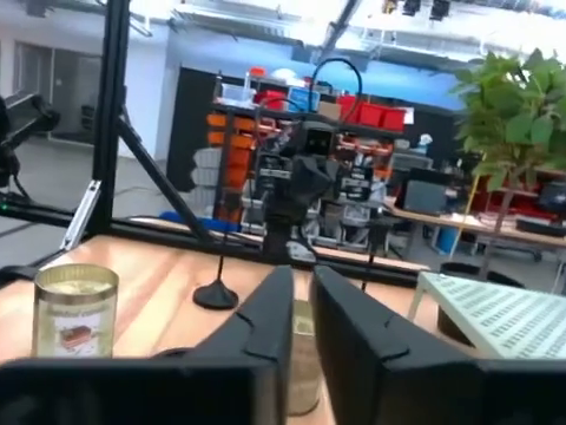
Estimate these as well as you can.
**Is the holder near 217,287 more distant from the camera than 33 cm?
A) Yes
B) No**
A

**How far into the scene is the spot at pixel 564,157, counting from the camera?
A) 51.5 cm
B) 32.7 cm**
A

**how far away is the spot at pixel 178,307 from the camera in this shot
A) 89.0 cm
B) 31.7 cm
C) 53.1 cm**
C

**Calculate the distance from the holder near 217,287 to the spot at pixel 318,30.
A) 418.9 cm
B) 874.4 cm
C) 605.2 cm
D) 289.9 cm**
A

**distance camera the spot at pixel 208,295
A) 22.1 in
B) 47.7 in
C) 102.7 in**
A

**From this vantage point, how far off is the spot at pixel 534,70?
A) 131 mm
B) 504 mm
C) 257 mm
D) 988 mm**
B

